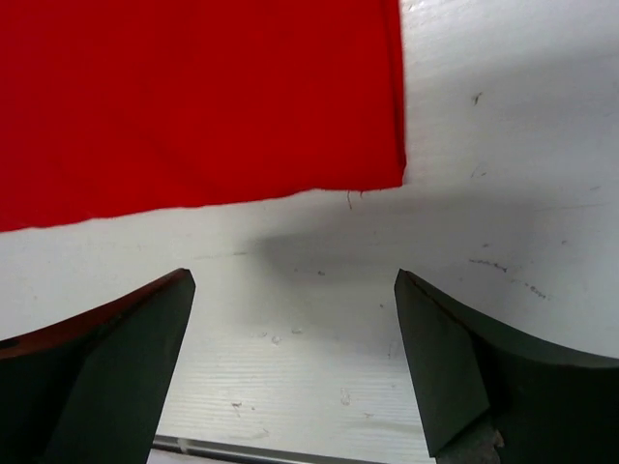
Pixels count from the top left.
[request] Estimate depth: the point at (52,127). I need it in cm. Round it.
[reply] 18cm
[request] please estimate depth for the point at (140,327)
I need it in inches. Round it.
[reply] 4in
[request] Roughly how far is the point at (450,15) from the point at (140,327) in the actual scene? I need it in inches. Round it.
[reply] 5in
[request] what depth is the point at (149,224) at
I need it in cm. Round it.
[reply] 20cm
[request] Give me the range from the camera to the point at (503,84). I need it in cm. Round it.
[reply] 12cm
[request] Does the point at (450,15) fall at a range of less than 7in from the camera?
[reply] yes
